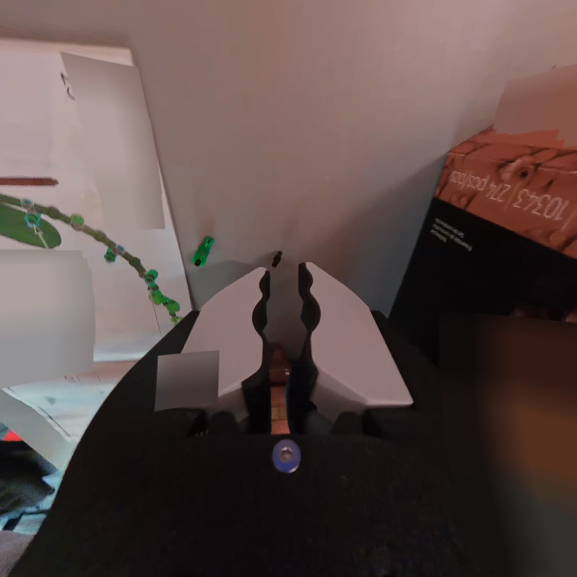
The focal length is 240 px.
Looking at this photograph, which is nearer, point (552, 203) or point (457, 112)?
point (552, 203)

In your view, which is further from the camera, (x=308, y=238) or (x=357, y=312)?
(x=308, y=238)

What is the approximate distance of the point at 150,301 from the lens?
0.575 ft

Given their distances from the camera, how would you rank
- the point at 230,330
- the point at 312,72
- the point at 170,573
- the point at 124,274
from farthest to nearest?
1. the point at 124,274
2. the point at 312,72
3. the point at 230,330
4. the point at 170,573

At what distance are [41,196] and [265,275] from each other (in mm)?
131

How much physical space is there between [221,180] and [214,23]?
0.061m

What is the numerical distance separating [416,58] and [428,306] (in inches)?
4.95

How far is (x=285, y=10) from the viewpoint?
0.326ft

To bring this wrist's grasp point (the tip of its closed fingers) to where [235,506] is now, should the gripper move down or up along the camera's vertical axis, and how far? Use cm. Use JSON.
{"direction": "down", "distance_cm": 4.9}

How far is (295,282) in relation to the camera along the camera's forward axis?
0.176 m

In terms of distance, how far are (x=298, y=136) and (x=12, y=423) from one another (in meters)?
0.381

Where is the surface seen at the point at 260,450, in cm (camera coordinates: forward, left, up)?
(5.0, 0.6, -3.3)

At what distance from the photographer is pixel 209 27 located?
10.1 centimetres

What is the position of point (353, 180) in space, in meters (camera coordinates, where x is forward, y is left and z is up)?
(0.139, -0.038, 0.062)

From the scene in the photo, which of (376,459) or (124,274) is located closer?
(376,459)

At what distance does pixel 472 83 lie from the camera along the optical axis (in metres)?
0.117

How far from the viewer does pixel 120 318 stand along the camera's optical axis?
18.2cm

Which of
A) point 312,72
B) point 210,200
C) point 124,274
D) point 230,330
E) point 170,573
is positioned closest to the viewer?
point 170,573

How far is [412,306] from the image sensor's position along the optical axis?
16.7 centimetres

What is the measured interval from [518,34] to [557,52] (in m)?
0.023

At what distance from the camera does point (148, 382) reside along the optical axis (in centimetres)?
6.8

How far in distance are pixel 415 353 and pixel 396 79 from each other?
12.6 cm

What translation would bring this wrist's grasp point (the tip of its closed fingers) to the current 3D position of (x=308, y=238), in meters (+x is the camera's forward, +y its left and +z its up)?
(0.014, -0.014, 0.022)

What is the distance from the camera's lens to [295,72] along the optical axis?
0.363 ft

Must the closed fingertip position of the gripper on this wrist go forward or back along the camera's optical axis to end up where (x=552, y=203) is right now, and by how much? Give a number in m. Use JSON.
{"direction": "back", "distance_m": 0.058}

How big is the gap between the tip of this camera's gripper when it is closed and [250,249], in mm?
32

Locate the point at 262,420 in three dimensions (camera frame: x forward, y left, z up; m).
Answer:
(0.167, 0.018, -0.091)
